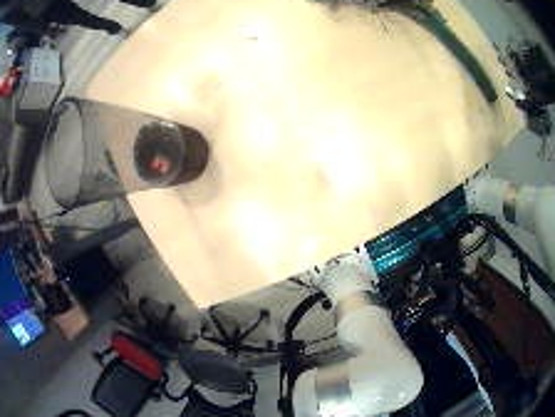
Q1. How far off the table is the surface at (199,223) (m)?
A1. 0.000 m

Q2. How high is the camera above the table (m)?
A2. 0.354 m

